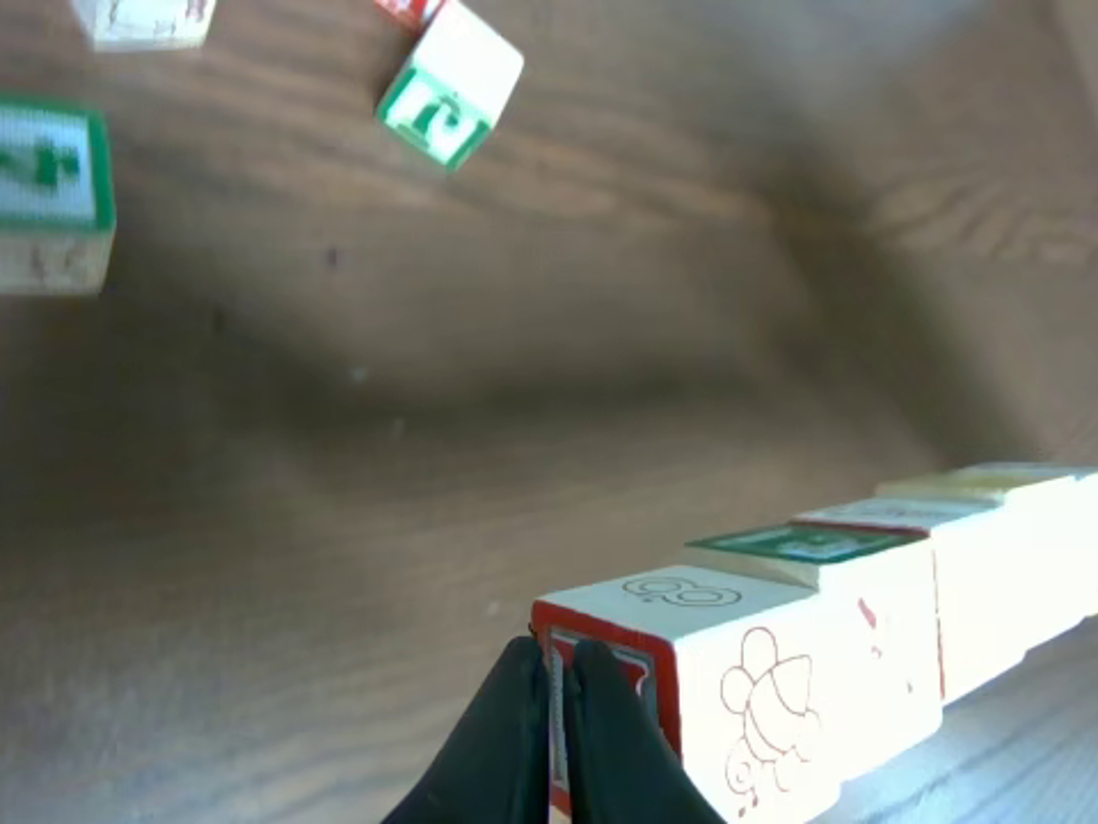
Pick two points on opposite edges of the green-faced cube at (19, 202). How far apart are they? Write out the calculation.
True size ≈ 4.2 cm
Edge pixels: (19, 97), (19, 294)
Apparent size = 294 - 97 = 197 px
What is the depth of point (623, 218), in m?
0.288
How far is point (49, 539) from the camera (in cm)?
15.7
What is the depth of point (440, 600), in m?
0.206
